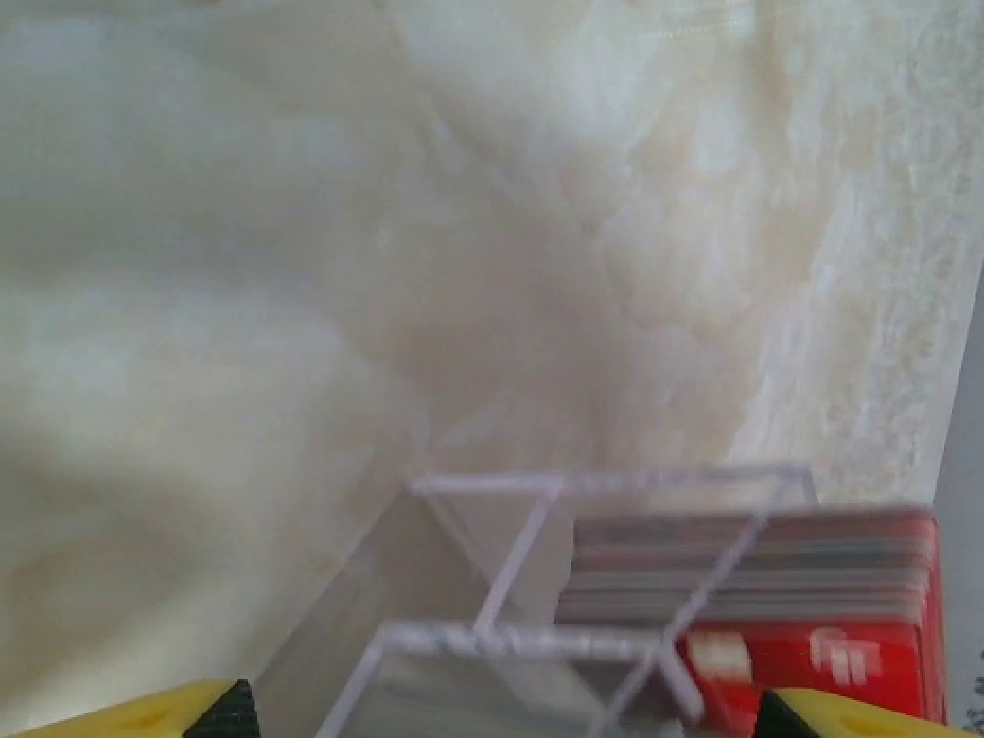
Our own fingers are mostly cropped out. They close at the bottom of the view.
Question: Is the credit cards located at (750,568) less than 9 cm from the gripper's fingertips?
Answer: Yes

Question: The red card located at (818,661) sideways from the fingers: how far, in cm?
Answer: Just about 4.4 cm right.

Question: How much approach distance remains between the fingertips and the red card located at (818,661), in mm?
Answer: That'd be 11 mm.

